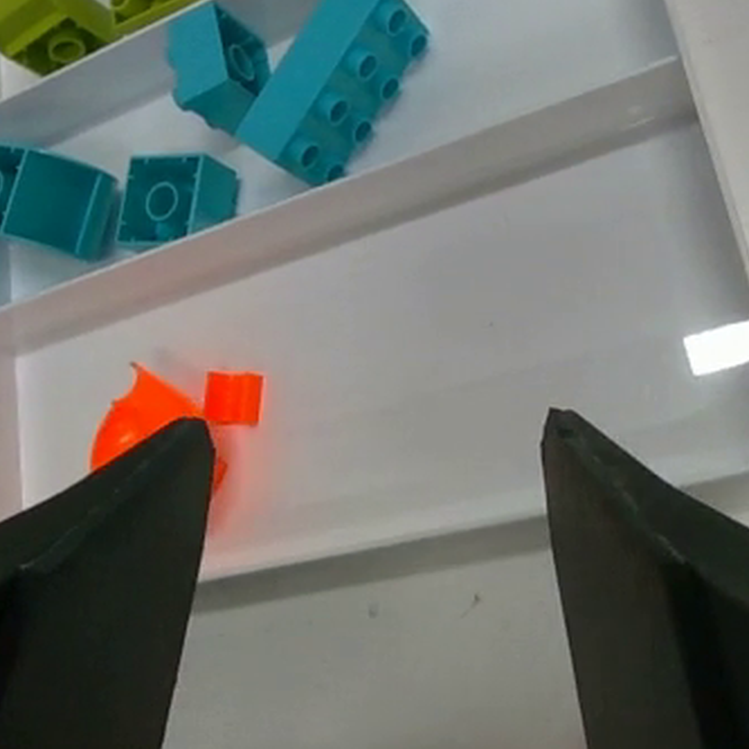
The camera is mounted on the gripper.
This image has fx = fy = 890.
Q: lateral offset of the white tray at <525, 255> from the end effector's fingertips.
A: That's 4.0 cm right.
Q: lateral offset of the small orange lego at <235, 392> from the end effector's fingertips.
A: That's 5.0 cm left.
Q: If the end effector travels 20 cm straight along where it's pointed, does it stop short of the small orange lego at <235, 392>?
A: No.
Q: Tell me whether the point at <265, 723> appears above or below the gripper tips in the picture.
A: The point at <265, 723> appears below the gripper tips in the picture.
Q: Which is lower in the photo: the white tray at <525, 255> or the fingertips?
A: In the photo, the fingertips appear lower than the white tray at <525, 255>.
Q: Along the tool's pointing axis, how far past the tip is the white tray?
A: 10.0 cm forward.
